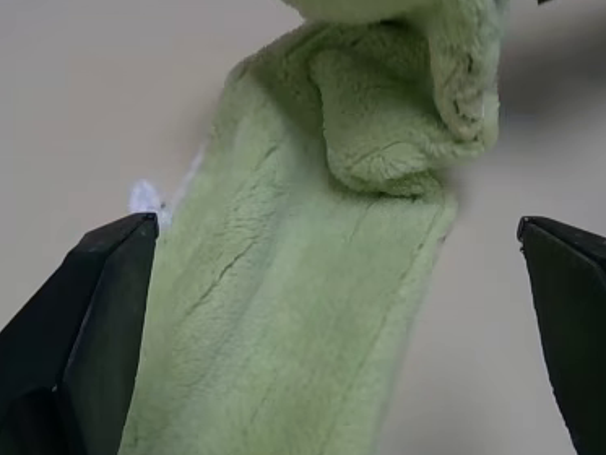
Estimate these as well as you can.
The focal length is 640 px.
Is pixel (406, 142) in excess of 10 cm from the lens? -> Yes.
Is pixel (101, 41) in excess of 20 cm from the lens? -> Yes.
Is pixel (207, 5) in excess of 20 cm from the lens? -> Yes.
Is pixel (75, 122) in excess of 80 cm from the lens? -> No.
